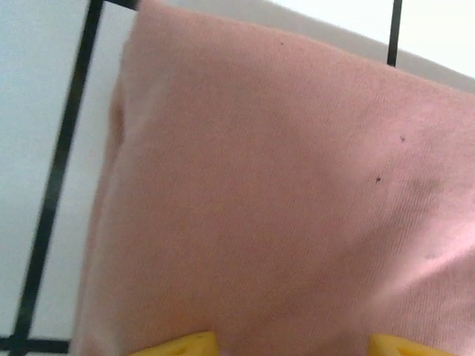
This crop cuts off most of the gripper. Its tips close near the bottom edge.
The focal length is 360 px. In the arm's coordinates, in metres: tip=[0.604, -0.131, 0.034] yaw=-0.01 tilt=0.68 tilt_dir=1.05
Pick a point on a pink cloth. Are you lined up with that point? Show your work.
Pink cloth: pixel (316, 200)
Where the gripper would land, going straight down: (281, 344)
Error right in the picture ~ 0.010 m
Error up in the picture ~ 0.041 m
Picture right, in the arm's axes = (cos(yaw), sin(yaw)) = (cos(-0.01), sin(-0.01)) = (1.000, -0.010)
Picture up, in the arm's axes = (-sin(yaw), cos(yaw)) = (0.010, 1.000)
Move = error right * picture right + error up * picture up = 0.010 * (1.000, -0.010) + 0.041 * (0.010, 1.000) = (0.010, 0.041) m
Target = tip + move = (0.604, -0.131) + (0.010, 0.041) = (0.614, -0.090) m
Distance to move = sqrt(0.010**2 + 0.041**2) = 0.042 m
Lined up (within 0.02 m)? 0.042 >= 0.02, so no
